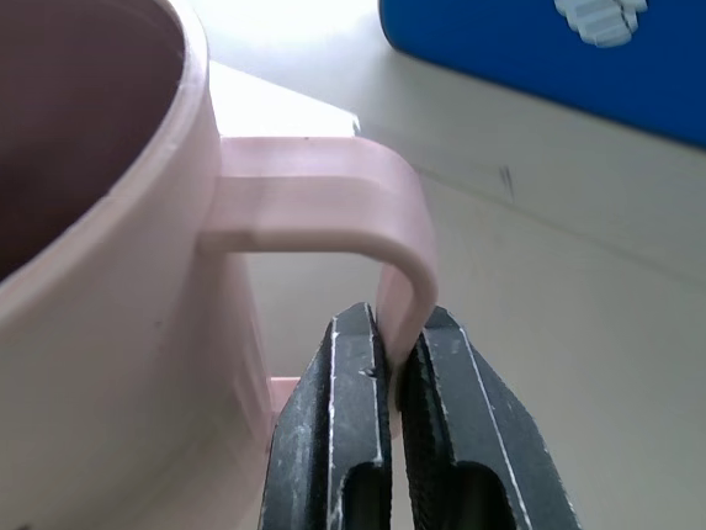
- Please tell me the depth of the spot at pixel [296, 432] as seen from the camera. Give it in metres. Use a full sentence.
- The spot at pixel [296, 432] is at a depth of 0.063 metres.
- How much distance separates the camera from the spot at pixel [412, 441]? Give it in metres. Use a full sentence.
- The estimated depth of the spot at pixel [412, 441] from the camera is 0.072 metres.
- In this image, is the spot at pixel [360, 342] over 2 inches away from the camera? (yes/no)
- Yes
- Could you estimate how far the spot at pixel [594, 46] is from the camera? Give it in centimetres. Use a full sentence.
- Relative to the camera, the spot at pixel [594, 46] sits at a depth of 23.4 centimetres.
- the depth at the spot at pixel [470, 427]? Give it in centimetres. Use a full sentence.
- The spot at pixel [470, 427] lies at roughly 6.3 centimetres from the camera.
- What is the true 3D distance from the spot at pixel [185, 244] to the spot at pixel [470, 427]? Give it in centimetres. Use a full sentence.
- The spot at pixel [185, 244] and the spot at pixel [470, 427] sit about 4.3 centimetres from each other.
